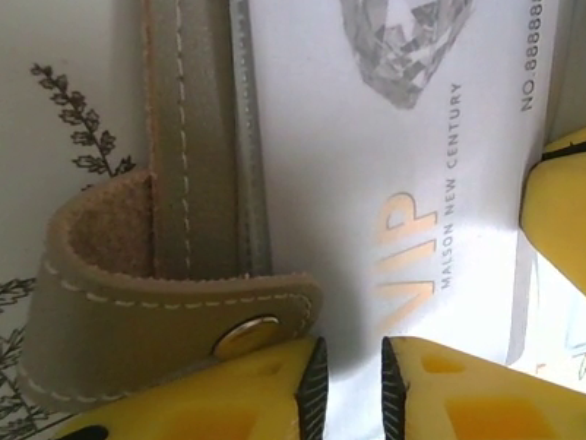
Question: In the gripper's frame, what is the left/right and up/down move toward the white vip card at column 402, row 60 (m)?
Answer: 0.007 m to the right / 0.048 m up.

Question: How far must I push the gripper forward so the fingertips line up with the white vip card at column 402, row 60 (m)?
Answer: 0.008 m.

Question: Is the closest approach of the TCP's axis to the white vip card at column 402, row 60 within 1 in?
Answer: Nope.

